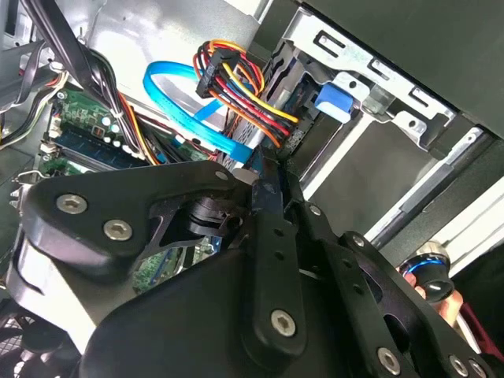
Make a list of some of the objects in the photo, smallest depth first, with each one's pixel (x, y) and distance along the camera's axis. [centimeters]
blue plastic latch: [331, 101], 13.7 cm
multicolored wire bundle: [242, 97], 14.4 cm
blue flat cable: [237, 151], 15.5 cm
black cable bundle: [90, 68], 19.8 cm
blue flat cable: [204, 113], 23.3 cm
multicolored wire bundle: [41, 100], 27.3 cm
green circuit board: [78, 109], 28.4 cm
black computer fan: [45, 350], 30.4 cm
green circuit board: [49, 166], 31.3 cm
green circuit board: [159, 268], 39.2 cm

